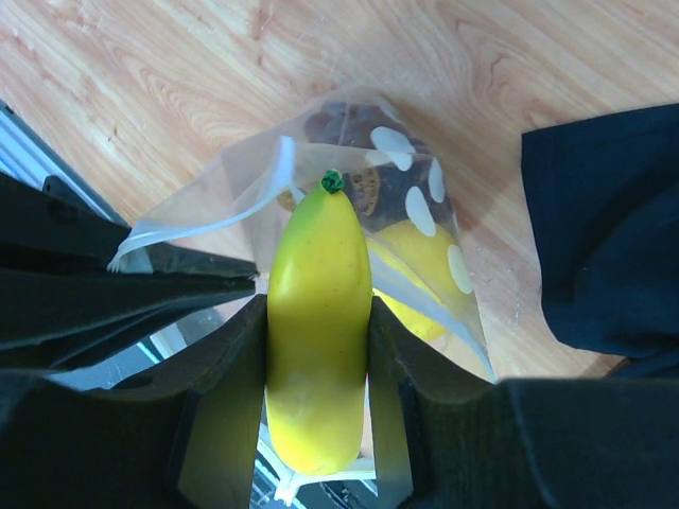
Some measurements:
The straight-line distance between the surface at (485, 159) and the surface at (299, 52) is 18cm.
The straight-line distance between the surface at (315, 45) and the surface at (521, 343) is 31cm.
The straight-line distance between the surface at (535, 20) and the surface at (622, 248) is 17cm.
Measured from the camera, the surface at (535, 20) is 28cm away.
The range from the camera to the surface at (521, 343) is 35cm.
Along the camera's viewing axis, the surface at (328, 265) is 11cm out.
